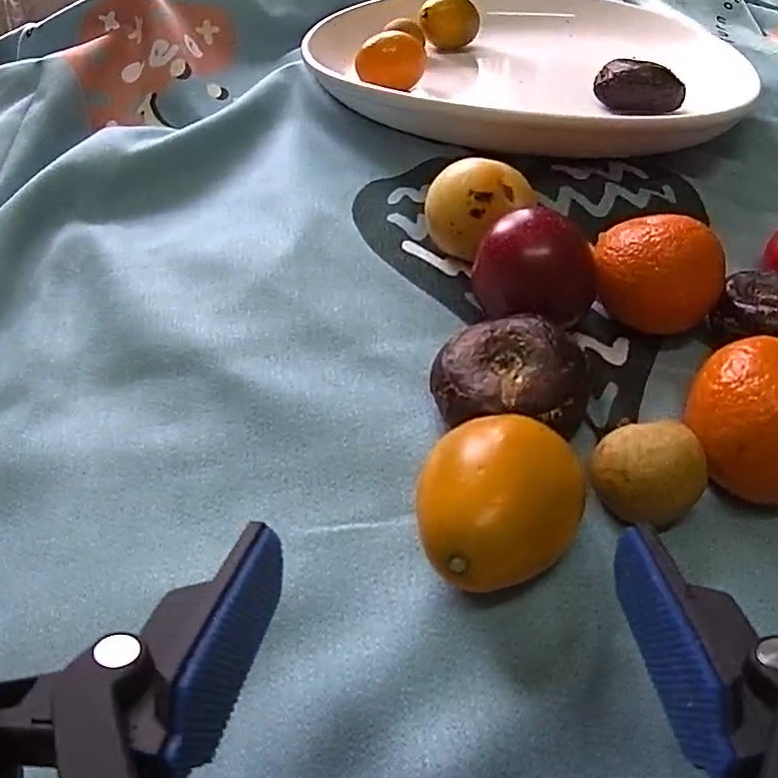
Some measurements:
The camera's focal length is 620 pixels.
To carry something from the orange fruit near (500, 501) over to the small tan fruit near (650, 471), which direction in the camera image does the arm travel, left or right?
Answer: right
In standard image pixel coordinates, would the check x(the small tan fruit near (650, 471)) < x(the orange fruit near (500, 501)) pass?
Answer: no
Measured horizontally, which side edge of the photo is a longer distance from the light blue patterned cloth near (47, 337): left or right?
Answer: right
